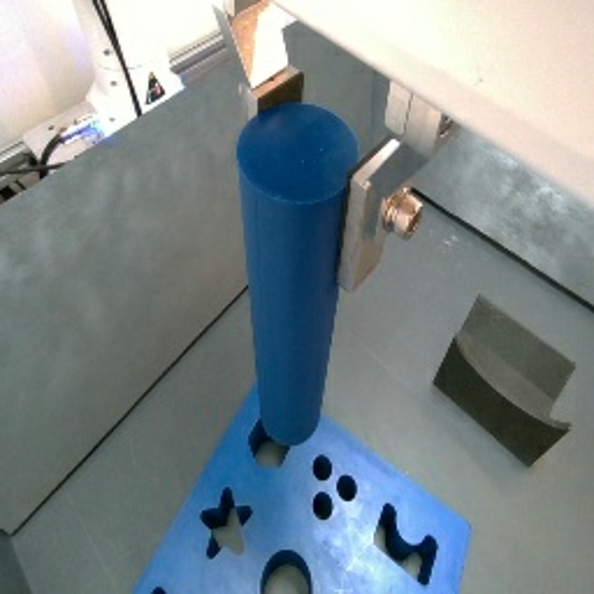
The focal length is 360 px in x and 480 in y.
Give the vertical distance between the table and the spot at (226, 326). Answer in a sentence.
It's 0.0 in up.

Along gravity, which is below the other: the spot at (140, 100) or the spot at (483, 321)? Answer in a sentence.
It's the spot at (483, 321).

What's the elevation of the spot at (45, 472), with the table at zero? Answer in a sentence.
It's 0.8 in up.

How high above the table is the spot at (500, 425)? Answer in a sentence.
It's 0.8 in up.

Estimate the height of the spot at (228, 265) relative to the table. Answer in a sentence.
It's 1.2 in up.

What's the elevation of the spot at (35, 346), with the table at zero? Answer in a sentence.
It's 3.3 in up.

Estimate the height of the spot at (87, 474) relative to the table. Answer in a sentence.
It's 0.0 in up.

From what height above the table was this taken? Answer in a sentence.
It's 15.6 in up.

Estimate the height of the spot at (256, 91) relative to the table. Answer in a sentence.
It's 12.9 in up.

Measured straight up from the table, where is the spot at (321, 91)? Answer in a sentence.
Its height is 3.9 in.

